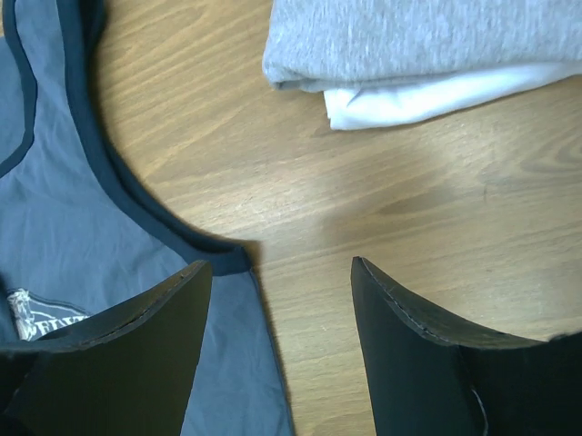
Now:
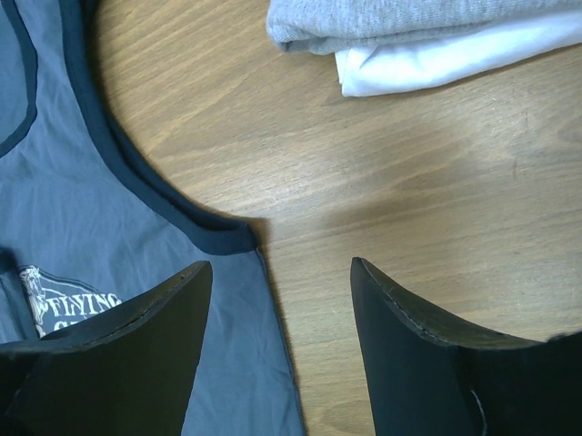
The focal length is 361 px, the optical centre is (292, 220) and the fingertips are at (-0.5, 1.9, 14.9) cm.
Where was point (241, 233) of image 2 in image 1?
[235, 255]
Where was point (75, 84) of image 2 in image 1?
[76, 114]
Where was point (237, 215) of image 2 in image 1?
[231, 238]
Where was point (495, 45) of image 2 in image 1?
[463, 90]
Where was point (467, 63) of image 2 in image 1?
[441, 103]
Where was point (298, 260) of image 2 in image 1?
[290, 280]
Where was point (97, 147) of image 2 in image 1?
[95, 173]
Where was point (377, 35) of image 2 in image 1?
[362, 80]
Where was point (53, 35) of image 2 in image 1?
[55, 68]
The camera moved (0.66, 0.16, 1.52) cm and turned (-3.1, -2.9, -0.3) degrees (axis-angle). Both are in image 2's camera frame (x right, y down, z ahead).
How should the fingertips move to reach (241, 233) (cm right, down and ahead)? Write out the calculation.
Same point in image 1: (235, 255)
Lens distortion: small
Corrected for the turn = (235, 255) rotated by (3.1, 2.9, 0.3) degrees = (254, 235)
Parallax in x = 254 - 241 = 13 px
Pixels from centre = 254 - 292 = -38 px
Depth = (focal length * move right - pixels from centre * move ahead) / parallax = (361 * 0.66 - (-38) * 1.52) / 13 = (238.26 - (-57.76)) / 13 = 296.02 / 13 = 22.8 cm
Right of the camera = (x - centre x) * depth / focal length = (241 - 292) * 22.8 / 361 = -3.2 cm
Down from the camera = (y - centre y) * depth / focal length = (233 - 220) * 22.8 / 361 = 0.8 cm
From the fingertips = (right, down, depth) - fingertips = (-3.2, 0.8, 22.8) - (-0.5, 1.9, 14.9) = (-2.7, -1.1, 7.9) cm
Between the fingers? no
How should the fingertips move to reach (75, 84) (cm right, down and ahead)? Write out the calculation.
Same point in image 1: (76, 114)
Lens distortion: small
Corrected for the turn = (76, 114) rotated by (3.1, 2.9, 0.3) degrees = (97, 95)
Parallax in x = 97 - 75 = 22 px
Pixels from centre = 97 - 292 = -195 px
Depth = (focal length * move right - pixels from centre * move ahead) / parallax = (361 * 0.66 - (-195) * 1.52) / 22 = (238.26 - (-296.4)) / 22 = 534.66 / 22 = 24.3 cm
Right of the camera: about -14.8 cm
Down from the camera: about -9.3 cm
From the fingertips = (right, down, depth) - fingertips = (-14.8, -9.3, 24.3) - (-0.5, 1.9, 14.9) = (-14.3, -11.2, 9.4) cm
Between the fingers? no
